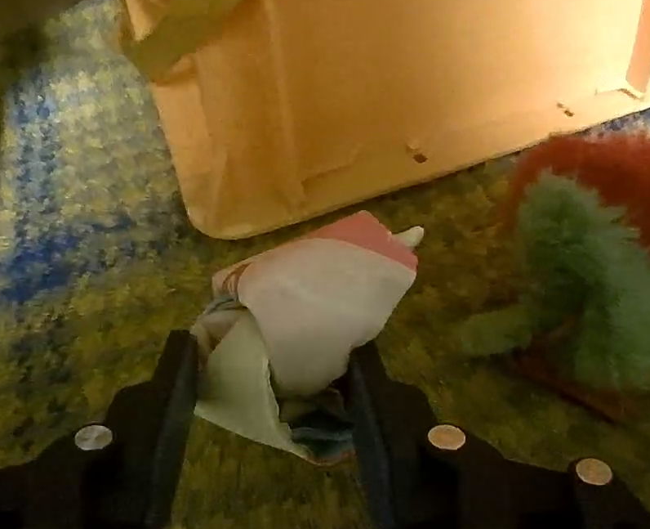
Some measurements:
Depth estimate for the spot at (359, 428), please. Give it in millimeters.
About 93 mm.
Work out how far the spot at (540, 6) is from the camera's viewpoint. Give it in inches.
It's 7.1 in away.
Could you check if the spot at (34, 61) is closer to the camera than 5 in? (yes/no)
no
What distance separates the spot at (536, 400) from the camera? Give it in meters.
The depth is 0.152 m.
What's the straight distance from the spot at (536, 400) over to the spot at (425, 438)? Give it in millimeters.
Roughly 93 mm in a straight line.
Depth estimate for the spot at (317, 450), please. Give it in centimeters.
About 11.1 cm.
